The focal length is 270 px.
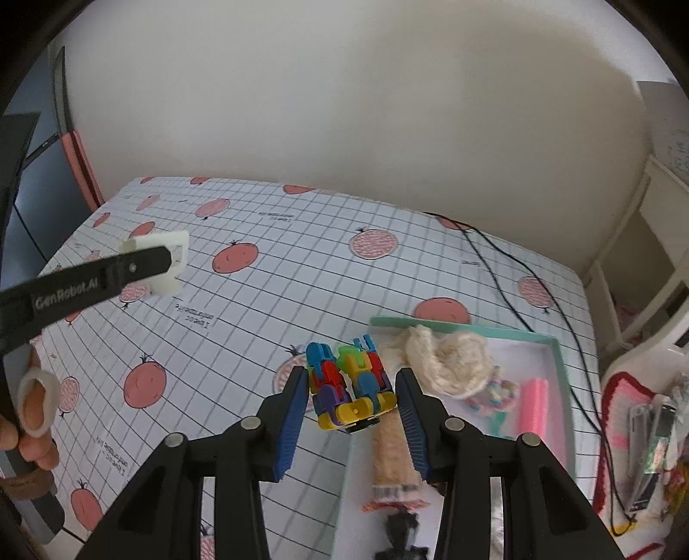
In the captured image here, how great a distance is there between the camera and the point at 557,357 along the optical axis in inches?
9.21

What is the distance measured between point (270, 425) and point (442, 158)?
0.49 metres

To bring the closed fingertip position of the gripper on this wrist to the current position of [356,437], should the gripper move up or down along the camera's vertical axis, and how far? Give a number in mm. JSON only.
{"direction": "down", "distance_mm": 76}

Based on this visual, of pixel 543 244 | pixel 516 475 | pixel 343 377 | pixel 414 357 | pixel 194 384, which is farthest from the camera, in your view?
pixel 543 244

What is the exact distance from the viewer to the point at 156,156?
62.3 centimetres

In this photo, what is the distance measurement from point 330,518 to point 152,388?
0.769 ft

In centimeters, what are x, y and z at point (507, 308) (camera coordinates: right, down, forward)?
(21.0, 0.5, 30.6)

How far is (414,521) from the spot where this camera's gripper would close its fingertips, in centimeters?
14.4

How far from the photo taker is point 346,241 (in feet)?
1.23

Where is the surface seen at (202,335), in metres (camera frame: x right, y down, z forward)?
(-0.172, 0.037, 0.277)

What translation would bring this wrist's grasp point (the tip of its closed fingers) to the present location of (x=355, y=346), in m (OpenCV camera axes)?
(0.002, -0.017, -0.004)

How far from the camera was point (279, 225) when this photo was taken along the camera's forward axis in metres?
0.40

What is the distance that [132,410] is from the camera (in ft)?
0.70

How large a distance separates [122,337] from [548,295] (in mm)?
624

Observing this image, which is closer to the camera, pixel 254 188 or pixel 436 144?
pixel 436 144

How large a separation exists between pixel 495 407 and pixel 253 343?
25.3 cm

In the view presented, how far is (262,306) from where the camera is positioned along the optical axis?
305 mm

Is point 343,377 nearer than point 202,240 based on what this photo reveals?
Yes

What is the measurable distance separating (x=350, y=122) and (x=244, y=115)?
0.847 feet

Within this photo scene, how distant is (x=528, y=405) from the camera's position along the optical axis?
0.696ft

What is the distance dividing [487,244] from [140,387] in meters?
0.53

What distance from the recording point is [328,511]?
0.18m

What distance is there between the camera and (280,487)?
7.35 inches

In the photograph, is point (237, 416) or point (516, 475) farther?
point (237, 416)

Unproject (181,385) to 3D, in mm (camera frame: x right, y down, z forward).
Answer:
(-182, 89, 238)

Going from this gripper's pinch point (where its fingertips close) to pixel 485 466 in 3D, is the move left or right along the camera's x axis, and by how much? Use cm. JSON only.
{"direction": "right", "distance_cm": 3.7}

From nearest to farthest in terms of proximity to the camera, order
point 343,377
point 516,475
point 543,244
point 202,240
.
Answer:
point 516,475 → point 343,377 → point 202,240 → point 543,244
